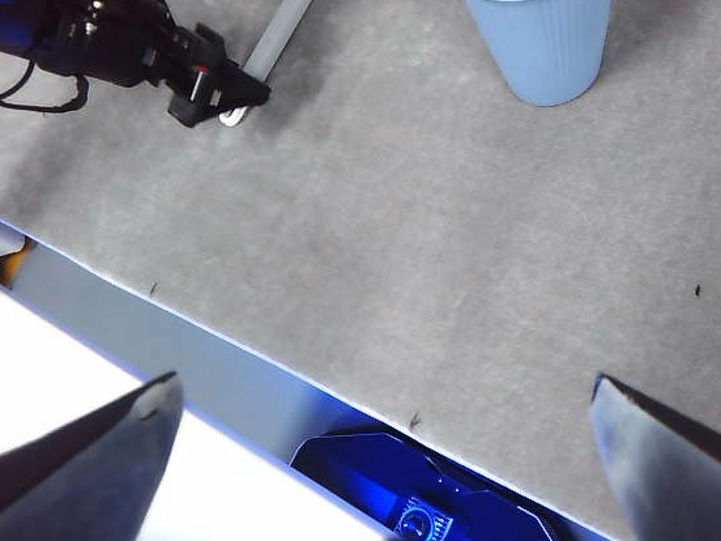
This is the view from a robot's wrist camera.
1. From the camera's viewpoint, would 'go left of the brush handle @ (288, 16)' be a good hint for finding the cup @ (545, 29)?
no
2. In a list sorted by increasing x-coordinate, would an object exactly at the image centre come after or before the cup @ (545, 29)?
before
3. Is the sign of range_to(the brush handle @ (288, 16)) minus range_to(the cup @ (545, 29)) positive or negative?
positive
4. Imagine walking toward the camera from a point far beyond both objects along its line of sight. Which would you reach first, the cup @ (545, 29) or the brush handle @ (288, 16)?
the brush handle
